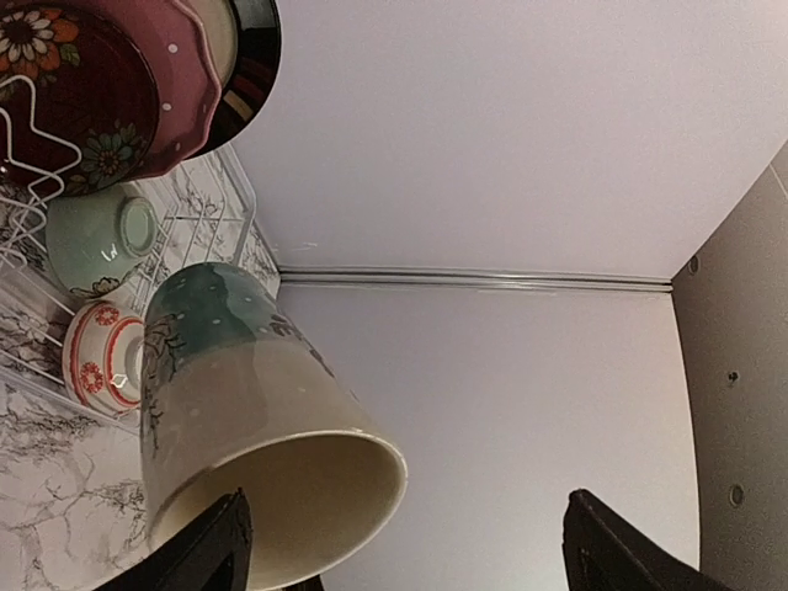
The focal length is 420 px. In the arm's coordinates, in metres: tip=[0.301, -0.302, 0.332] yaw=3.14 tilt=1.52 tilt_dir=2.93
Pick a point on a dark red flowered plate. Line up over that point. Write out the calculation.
Dark red flowered plate: at (96, 97)
Spot straight below the gripper: (177, 491)
Error right in the image ~ 0.191 m, after correcting for the viewing angle (in raw pixels, the point is left of the landing spot)
Error up in the image ~ 0.093 m
Image right, in the arm's axes = (cos(yaw), sin(yaw)) = (cos(3.14), sin(3.14)) = (-1.000, 0.002)
Image up, in the arm's axes = (-sin(yaw), cos(yaw)) = (-0.002, -1.000)
Move = error right * image right + error up * image up = 0.191 * (-1.000, 0.002) + 0.093 * (-0.002, -1.000) = (-0.191, -0.093) m
Goal = tip + move = (0.301, -0.302) + (-0.191, -0.093) = (0.110, -0.395) m
Distance to move = sqrt((-0.191)**2 + (-0.093)**2) = 0.212 m
Lined up to begin with (within 0.02 m)? 0.212 >= 0.02, so no
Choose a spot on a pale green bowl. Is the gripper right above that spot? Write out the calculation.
Pale green bowl: at (100, 233)
Spot straight below the gripper: (177, 491)
Error right in the image ~ 0.193 m, after correcting for the viewing angle (in raw pixels, the point is left of the landing spot)
Error up in the image ~ -0.011 m, after correcting for the viewing angle (in raw pixels, the point is above the landing spot)
Image right, in the arm's axes = (cos(yaw), sin(yaw)) = (cos(3.14), sin(3.14)) = (-1.000, 0.002)
Image up, in the arm's axes = (-sin(yaw), cos(yaw)) = (-0.002, -1.000)
Move = error right * image right + error up * image up = 0.193 * (-1.000, 0.002) + (-0.011) * (-0.002, -1.000) = (-0.193, 0.011) m
Goal = tip + move = (0.301, -0.302) + (-0.193, 0.011) = (0.108, -0.291) m
Distance to move = sqrt((-0.193)**2 + 0.011**2) = 0.193 m
Lined up (within 0.02 m)? 0.193 >= 0.02, so no
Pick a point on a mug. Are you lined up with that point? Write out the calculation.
Mug: at (248, 411)
Spot straight below the gripper: (177, 491)
Error right in the image ~ 0.025 m
Error up in the image ~ 0.008 m
Image right, in the arm's axes = (cos(yaw), sin(yaw)) = (cos(3.14), sin(3.14)) = (-1.000, 0.002)
Image up, in the arm's axes = (-sin(yaw), cos(yaw)) = (-0.002, -1.000)
Move = error right * image right + error up * image up = 0.025 * (-1.000, 0.002) + 0.008 * (-0.002, -1.000) = (-0.025, -0.008) m
Goal = tip + move = (0.301, -0.302) + (-0.025, -0.008) = (0.276, -0.310) m
Distance to move = sqrt((-0.025)**2 + (-0.008)**2) = 0.026 m
Lined up (within 0.02 m)? 0.026 >= 0.02, so no
